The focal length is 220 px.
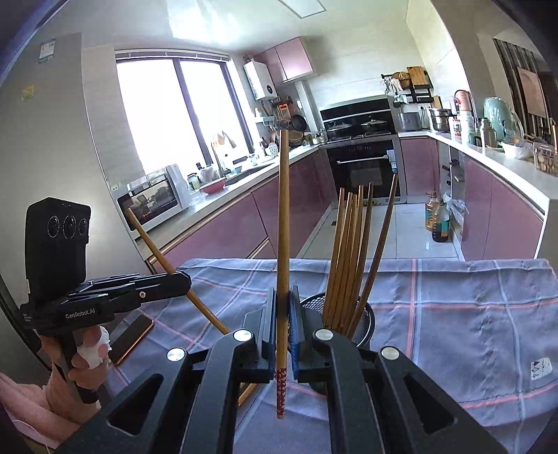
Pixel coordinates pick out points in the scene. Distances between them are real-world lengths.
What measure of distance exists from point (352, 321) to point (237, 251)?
963 millimetres

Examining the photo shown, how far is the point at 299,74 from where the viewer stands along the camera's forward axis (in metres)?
2.022

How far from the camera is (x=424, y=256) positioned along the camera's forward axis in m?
1.318

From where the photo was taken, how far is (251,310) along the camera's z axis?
368 millimetres

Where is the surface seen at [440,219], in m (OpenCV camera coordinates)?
(1.262, -0.176, 1.338)

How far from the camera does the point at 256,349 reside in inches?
2.96

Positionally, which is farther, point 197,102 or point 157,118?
point 197,102

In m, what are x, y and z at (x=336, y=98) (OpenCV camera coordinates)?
(0.718, -1.841, 2.237)

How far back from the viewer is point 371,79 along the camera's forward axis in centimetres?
188.4

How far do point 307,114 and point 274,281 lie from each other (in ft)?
9.030

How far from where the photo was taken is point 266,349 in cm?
7.5

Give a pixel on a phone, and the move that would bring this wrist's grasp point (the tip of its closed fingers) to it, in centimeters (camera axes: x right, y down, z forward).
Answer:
(130, 337), offset (-34.3, 18.1, 23.7)

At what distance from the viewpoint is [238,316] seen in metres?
0.363

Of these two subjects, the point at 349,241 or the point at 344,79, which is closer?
the point at 349,241

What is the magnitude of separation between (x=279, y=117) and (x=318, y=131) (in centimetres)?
53.9

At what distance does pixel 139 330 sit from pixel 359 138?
235.1cm

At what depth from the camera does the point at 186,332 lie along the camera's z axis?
1.174ft

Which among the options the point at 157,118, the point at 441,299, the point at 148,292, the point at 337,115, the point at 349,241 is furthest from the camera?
the point at 337,115
